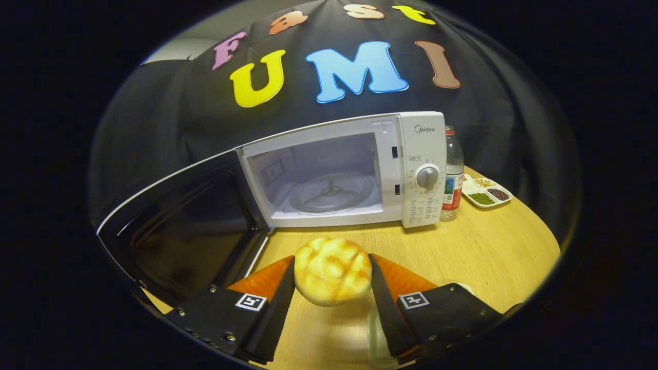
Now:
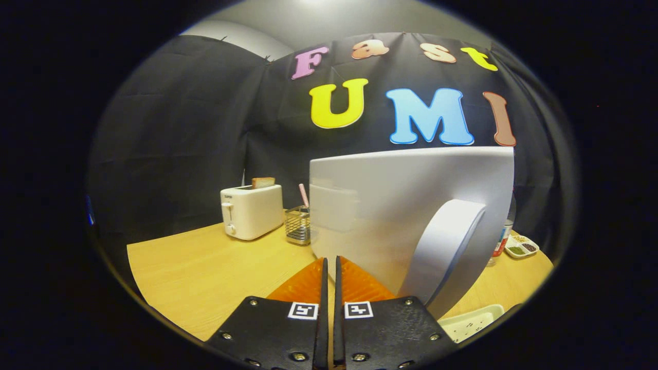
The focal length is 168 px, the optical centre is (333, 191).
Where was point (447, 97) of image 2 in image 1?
[373, 49]
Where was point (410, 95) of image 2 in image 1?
[331, 53]
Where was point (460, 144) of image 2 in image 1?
[393, 91]
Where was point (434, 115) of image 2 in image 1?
[360, 67]
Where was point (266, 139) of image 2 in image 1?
[202, 134]
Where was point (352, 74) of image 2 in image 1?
[269, 49]
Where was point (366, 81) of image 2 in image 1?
[283, 51]
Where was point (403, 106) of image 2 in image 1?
[325, 65]
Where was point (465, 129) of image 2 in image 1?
[396, 76]
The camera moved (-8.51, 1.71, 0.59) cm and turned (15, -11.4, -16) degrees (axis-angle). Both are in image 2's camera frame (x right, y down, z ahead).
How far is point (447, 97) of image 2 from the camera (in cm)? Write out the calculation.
Match in image 1: (373, 49)
Lens distortion: too large to triangulate
Depth ≈ 46.3 cm
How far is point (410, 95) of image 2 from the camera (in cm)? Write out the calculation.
Match in image 1: (331, 53)
Lens distortion: too large to triangulate
Depth ≈ 53.9 cm
